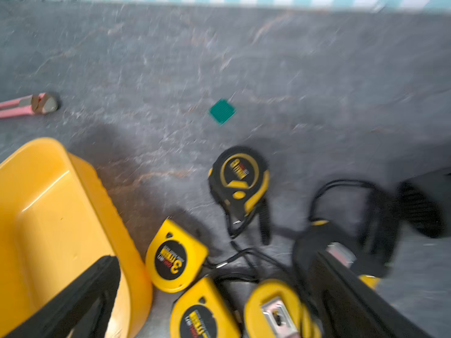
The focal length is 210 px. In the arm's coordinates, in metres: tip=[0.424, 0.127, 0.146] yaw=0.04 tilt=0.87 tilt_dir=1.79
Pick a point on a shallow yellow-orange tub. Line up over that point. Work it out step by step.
Shallow yellow-orange tub: pixel (36, 223)
Spot straight below the gripper: (240, 255)
Error right in the image: about -0.281 m
Error up in the image: about 0.034 m
Image right, in the arm's axes = (cos(yaw), sin(yaw)) = (cos(0.04), sin(0.04)) = (0.999, 0.040)
Image up, in the arm's axes = (-sin(yaw), cos(yaw)) = (-0.040, 0.999)
Move = error right * image right + error up * image up = -0.281 * (0.999, 0.040) + 0.034 * (-0.040, 0.999) = (-0.282, 0.023) m
New position = tip + move = (0.424, 0.127) + (-0.282, 0.023) = (0.142, 0.150) m
Length of the move = sqrt((-0.282)^2 + 0.023^2) = 0.283 m
Lined up before the move (within 0.02 m)? 0.283 >= 0.02, so no
